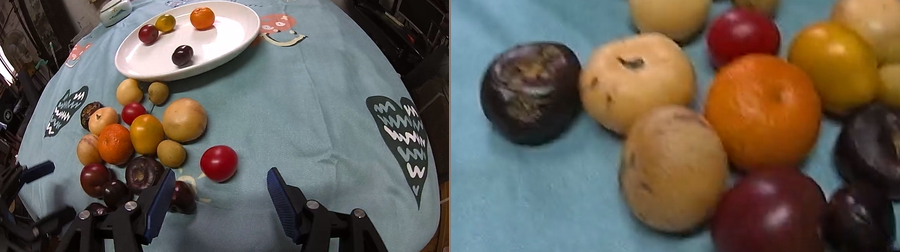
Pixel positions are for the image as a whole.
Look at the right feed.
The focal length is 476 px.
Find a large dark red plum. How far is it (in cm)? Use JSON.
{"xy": [768, 228], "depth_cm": 14.3}
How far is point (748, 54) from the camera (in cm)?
20.1
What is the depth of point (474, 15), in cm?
22.7
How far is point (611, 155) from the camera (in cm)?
18.4
